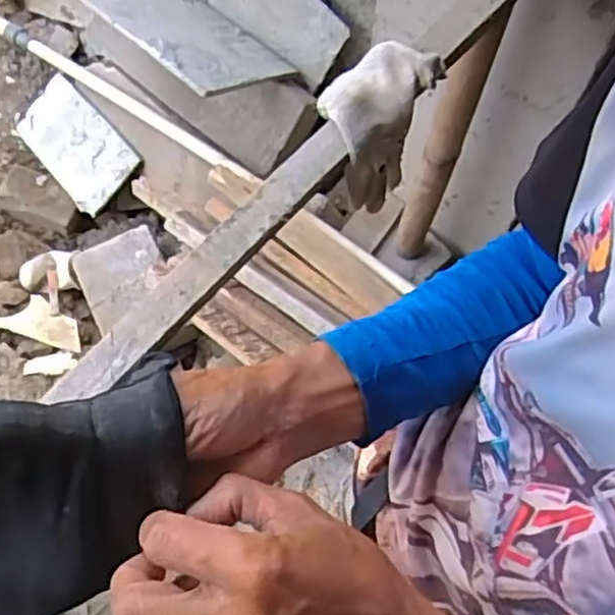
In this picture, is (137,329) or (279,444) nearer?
(279,444)

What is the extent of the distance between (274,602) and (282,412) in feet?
0.366

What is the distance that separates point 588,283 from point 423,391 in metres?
0.153

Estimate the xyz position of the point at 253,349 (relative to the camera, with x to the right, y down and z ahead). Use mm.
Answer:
(-106, 81, 1376)

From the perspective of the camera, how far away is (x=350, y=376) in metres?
0.414

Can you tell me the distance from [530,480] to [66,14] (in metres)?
1.872

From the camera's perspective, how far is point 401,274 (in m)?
1.464

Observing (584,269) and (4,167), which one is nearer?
(584,269)

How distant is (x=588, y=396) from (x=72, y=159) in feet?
5.383

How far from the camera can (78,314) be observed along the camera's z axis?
1669mm

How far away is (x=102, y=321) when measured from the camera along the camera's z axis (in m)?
1.604

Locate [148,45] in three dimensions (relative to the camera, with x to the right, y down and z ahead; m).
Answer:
(-0.310, -0.511, 1.364)

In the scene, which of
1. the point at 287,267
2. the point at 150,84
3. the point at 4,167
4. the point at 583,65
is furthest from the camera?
the point at 4,167

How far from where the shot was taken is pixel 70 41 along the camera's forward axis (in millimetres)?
1904

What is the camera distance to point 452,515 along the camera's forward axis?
0.466 metres

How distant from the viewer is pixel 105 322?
5.252ft

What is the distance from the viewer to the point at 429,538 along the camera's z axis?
489 mm

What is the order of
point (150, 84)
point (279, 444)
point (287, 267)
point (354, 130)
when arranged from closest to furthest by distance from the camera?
1. point (279, 444)
2. point (354, 130)
3. point (287, 267)
4. point (150, 84)

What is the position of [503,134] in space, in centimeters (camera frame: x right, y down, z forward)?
(32.5, -28.6, 117.3)

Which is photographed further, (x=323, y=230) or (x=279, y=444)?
(x=323, y=230)

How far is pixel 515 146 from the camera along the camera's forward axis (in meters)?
1.173

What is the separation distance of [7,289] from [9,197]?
0.240m

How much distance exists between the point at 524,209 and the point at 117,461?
10.53 inches
